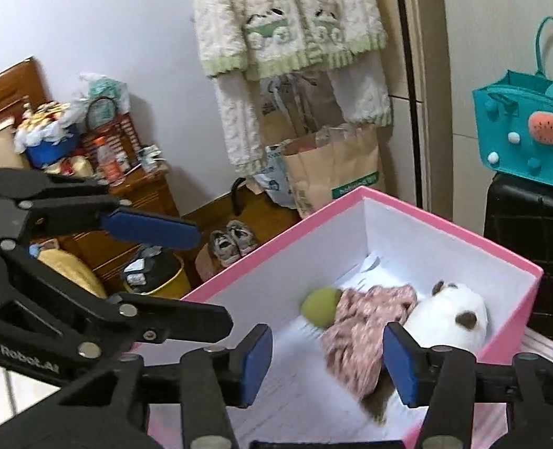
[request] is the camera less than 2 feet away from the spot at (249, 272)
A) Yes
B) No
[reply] A
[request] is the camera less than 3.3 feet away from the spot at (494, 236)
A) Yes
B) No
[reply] A
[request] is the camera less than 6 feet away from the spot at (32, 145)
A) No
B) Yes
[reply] B
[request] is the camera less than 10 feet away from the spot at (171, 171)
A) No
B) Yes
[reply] B
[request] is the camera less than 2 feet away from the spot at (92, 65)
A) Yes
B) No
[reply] B
